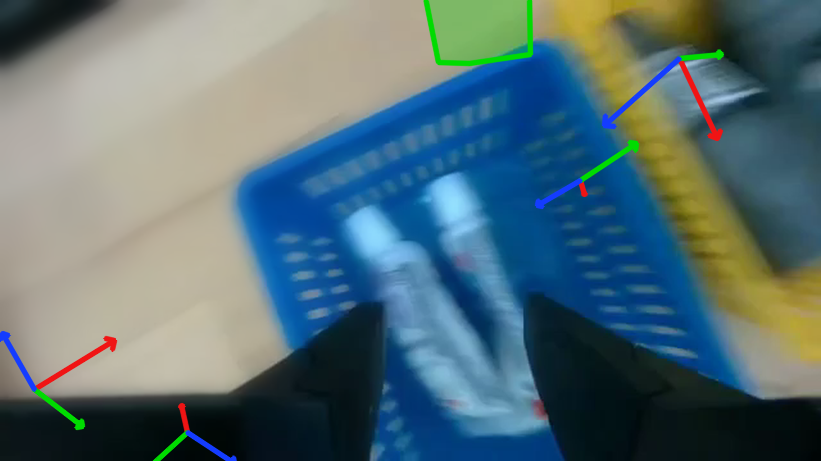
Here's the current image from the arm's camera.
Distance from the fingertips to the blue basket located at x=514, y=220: 74 mm.
